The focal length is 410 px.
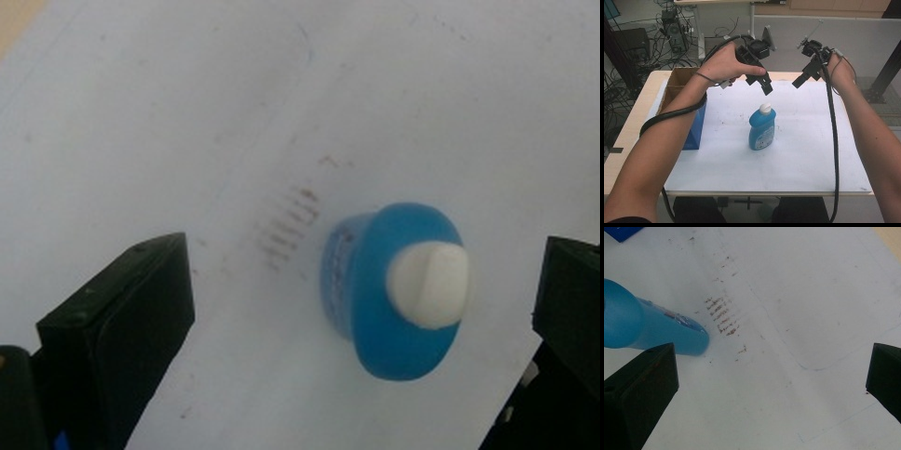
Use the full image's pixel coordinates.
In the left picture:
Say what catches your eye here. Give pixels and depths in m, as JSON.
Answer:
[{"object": "bottle", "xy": [374, 317], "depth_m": 0.169}]

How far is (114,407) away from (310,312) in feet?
0.904

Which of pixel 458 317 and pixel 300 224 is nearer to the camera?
pixel 458 317

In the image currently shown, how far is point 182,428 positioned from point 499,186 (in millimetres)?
332

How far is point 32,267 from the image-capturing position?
1.081 feet

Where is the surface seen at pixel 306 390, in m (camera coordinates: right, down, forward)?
(0.006, 0.136, 0.332)

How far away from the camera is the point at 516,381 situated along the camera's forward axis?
1.110ft

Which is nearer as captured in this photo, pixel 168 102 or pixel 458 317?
pixel 458 317

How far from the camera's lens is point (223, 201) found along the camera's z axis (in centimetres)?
33.6

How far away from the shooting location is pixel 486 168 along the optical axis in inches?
13.64

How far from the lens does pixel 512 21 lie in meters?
0.354

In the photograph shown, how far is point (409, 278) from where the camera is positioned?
0.146 m

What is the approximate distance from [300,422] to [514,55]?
368 mm

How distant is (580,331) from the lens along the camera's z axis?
7.2cm

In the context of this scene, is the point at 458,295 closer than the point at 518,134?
Yes

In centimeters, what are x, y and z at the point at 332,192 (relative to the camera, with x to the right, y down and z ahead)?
(2.8, -2.7, 34.0)

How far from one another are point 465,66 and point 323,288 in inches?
9.06

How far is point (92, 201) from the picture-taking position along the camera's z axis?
333 millimetres
